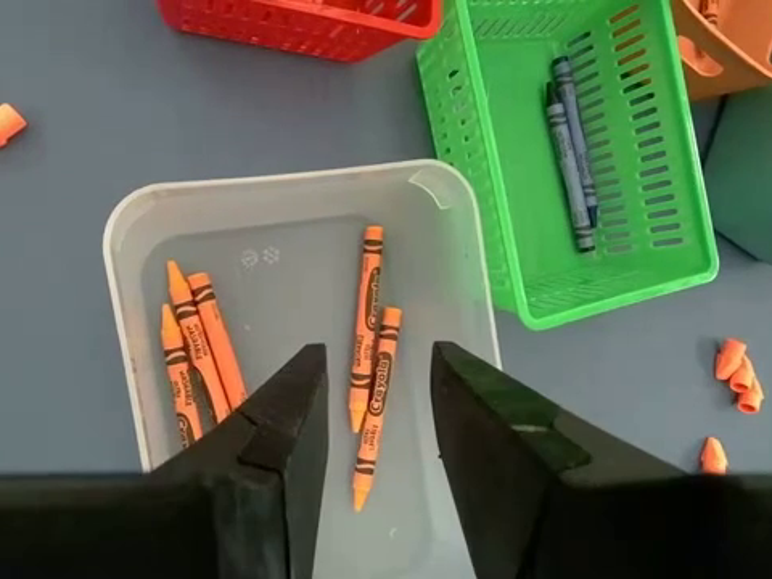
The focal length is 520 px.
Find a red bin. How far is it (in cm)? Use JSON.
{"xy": [343, 31], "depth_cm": 19.9}
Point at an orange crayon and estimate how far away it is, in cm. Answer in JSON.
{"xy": [393, 314], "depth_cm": 23.8}
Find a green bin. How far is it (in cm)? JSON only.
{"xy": [486, 135], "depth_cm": 20.1}
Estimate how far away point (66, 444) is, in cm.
20.2
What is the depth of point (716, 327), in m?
0.311
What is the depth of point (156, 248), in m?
0.215
